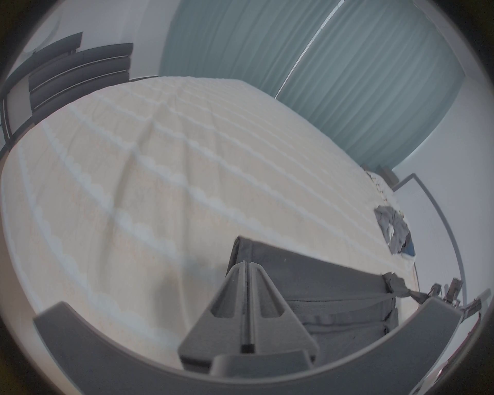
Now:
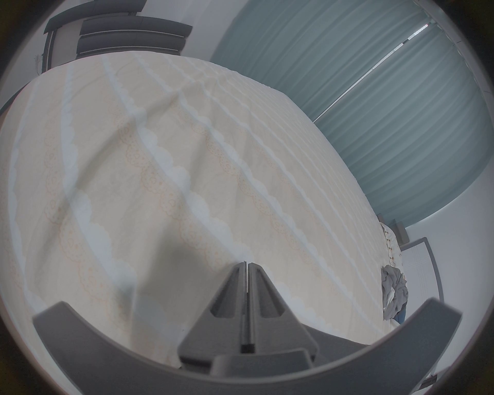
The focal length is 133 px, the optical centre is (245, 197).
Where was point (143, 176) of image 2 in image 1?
[156, 186]
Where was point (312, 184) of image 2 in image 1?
[280, 155]
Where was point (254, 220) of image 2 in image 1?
[237, 192]
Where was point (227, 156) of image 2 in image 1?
[205, 156]
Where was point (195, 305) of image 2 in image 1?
[215, 251]
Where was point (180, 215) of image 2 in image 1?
[188, 201]
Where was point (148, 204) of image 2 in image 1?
[166, 201]
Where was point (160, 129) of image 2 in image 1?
[152, 153]
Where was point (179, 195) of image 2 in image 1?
[183, 189]
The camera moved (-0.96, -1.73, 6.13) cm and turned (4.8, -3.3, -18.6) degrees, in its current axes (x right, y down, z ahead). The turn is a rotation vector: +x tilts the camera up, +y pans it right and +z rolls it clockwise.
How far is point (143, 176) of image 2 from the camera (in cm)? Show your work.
Same point in image 1: (156, 186)
Lens distortion: too large to triangulate
Estimated depth ~ 9.2 cm
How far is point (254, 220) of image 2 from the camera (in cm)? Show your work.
Same point in image 1: (237, 192)
Lens distortion: small
Without the rotation = (237, 192) rotated by (-4.8, 3.3, 18.6) degrees = (245, 202)
Parallax in y = 202 - 220 = -18 px
Pixels from centre = 202 - 197 = 5 px
Depth = (focal length * move down - pixels from centre * move ahead) / parallax = (133 * (-1.73) - 5 * 6.13) / (-18) = (-230.09 - 30.65) / (-18) = -260.74 / (-18) = 14.5 cm
